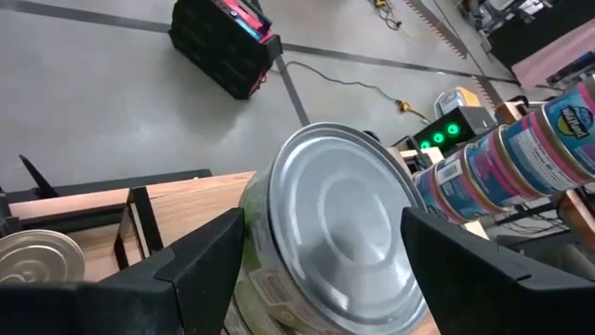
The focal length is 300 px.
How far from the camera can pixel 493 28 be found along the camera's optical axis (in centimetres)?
450.9

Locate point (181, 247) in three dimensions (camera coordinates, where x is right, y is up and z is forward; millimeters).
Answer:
(-28, -19, 73)

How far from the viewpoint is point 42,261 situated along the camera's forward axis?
289 millimetres

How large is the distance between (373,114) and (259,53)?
3.897ft

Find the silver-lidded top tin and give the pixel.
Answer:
(339,219)

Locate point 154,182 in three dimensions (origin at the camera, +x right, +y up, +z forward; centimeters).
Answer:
(-61.7, -5.3, 128.3)

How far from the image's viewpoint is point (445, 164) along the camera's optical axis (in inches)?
14.41

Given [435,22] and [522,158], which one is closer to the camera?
[522,158]

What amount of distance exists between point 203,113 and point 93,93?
0.480 metres

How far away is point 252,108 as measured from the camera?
1750 millimetres

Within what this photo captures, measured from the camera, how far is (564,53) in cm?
401.5

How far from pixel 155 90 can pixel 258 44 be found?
22.09 inches

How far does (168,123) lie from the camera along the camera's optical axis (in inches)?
56.62

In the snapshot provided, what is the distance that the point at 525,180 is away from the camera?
29.2cm

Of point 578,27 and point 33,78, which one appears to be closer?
point 33,78

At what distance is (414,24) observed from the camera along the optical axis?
3617mm

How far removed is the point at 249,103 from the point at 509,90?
4193 millimetres

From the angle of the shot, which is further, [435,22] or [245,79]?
[435,22]
